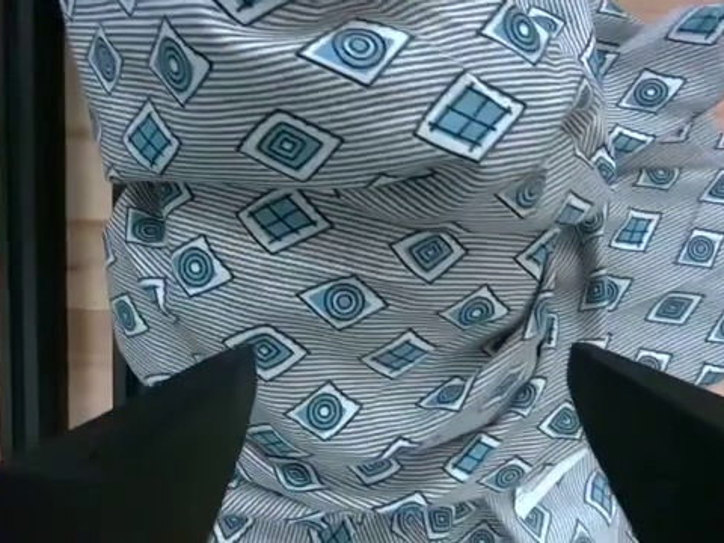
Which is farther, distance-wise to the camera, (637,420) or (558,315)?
(558,315)

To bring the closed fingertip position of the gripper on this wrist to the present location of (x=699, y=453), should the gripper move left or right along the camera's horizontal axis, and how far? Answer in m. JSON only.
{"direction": "right", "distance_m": 0.037}

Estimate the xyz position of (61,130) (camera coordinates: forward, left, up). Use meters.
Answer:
(0.229, 0.141, 0.066)

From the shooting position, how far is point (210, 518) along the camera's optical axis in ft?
0.277

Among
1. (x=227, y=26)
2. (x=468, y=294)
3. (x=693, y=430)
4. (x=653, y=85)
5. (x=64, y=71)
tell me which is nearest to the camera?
(x=693, y=430)

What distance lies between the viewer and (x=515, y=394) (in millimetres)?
176

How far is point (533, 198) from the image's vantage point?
0.410 ft

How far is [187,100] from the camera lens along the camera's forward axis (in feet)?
0.394

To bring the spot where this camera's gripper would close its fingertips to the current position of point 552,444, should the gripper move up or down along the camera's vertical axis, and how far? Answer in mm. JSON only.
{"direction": "down", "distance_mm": 49}

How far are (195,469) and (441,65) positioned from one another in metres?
0.094

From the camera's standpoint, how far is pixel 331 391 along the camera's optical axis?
0.498ft

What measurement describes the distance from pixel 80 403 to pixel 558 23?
0.843 ft

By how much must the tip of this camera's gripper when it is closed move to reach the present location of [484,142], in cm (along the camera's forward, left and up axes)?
(0.5, -1.7, 5.0)

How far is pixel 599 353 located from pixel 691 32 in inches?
6.18

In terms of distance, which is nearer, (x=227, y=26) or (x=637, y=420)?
(x=637, y=420)

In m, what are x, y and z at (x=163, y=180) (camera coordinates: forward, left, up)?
(0.143, 0.058, 0.026)

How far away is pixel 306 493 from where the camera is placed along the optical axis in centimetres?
17.0

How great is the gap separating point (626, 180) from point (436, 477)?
0.477 feet

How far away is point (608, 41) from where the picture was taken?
18.8 cm

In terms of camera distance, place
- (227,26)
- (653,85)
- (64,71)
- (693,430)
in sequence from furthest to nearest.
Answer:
(64,71) > (653,85) > (227,26) > (693,430)

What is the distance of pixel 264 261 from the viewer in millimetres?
140

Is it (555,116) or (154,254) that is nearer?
(555,116)

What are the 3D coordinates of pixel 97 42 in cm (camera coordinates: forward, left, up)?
(13.5, 7.3, 6.3)

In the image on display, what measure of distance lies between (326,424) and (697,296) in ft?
0.557

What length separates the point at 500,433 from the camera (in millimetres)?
171

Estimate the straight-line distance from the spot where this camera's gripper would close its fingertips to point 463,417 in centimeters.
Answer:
6.6

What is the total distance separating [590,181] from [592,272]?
0.215 feet
